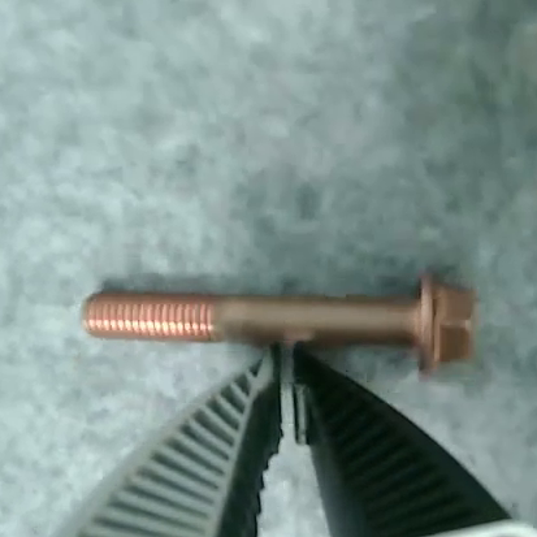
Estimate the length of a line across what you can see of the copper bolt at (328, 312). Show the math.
True size ≈ 7.7 cm
Opposite edges: (118, 291), (472, 327)
Apparent size = √((472 − 118)² + (327 − 291)²) = 356 px
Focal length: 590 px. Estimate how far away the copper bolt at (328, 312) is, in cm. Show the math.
Depth = focal length × true size / apparent size = 590 × 7.7 / 356 = 12.8 cm
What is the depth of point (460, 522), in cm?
8.4
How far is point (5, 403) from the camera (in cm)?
13.9
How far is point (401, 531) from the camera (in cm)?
8.3
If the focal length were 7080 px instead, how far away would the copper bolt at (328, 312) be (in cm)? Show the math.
Depth = focal length × true size / apparent size = 7080 × 7.7 / 356 = 153.1 cm
